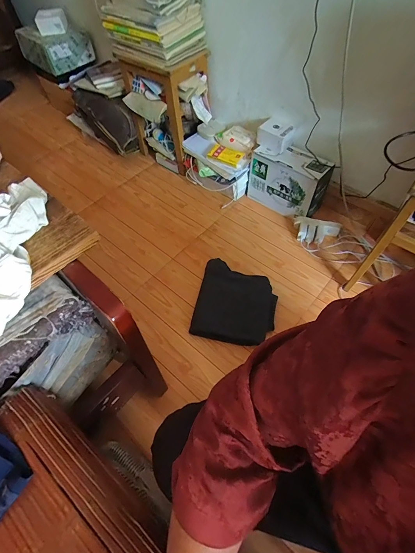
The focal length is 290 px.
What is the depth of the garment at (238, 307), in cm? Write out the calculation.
Edge pixels: (197, 295), (275, 316)
Actual size ≈ 26.7 cm
Size in the image = sqrt((275 - 197)^2 + (316 - 295)^2) = 81 px
Depth = focal length * actual size / size in the image = 290 * 26.7 / 81 = 95.6 cm
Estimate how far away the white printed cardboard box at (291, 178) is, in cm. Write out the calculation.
Edge pixels: (249, 166), (325, 194)
Actual size ≈ 32.4 cm
Size in the image = sqrt((325 - 249)^2 + (194 - 166)^2) = 81 px
Depth = focal length * actual size / size in the image = 290 * 32.4 / 81 = 116.0 cm
